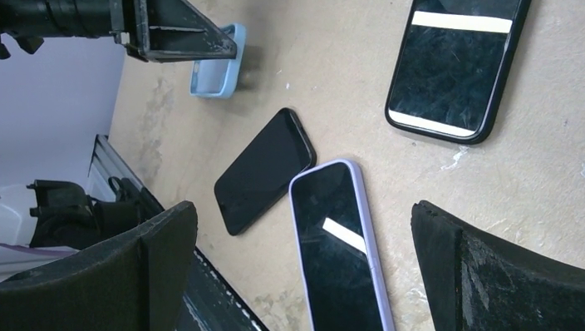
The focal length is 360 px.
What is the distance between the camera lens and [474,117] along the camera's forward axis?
0.218m

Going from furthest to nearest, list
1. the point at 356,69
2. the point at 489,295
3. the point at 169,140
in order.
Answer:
the point at 169,140 → the point at 356,69 → the point at 489,295

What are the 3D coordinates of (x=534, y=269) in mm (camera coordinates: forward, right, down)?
(74, 52, 22)

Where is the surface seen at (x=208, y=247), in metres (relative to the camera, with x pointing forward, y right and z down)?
(0.448, -0.103, 0.101)

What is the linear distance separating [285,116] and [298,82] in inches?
1.40

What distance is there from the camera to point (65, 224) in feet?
1.559

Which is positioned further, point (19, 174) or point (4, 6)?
point (19, 174)

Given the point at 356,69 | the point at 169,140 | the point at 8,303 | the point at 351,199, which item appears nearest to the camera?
the point at 8,303

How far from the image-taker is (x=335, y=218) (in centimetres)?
29.2

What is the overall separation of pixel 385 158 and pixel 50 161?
2.360 ft

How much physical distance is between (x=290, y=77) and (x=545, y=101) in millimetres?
222

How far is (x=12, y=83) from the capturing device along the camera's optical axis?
64.4cm

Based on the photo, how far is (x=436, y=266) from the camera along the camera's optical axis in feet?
0.387

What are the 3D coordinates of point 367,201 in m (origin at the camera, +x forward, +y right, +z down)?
(0.284, 0.060, 0.029)

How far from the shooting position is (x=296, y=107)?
0.351m

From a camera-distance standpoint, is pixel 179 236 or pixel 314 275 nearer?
pixel 179 236

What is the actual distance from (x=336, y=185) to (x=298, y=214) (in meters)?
0.049

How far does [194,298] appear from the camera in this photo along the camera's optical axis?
0.457 meters

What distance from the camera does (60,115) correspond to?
2.328 feet

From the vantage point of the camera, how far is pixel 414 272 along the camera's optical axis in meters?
0.253

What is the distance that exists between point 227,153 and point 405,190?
23.4 centimetres

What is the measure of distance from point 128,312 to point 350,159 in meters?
0.229

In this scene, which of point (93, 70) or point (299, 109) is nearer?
point (299, 109)
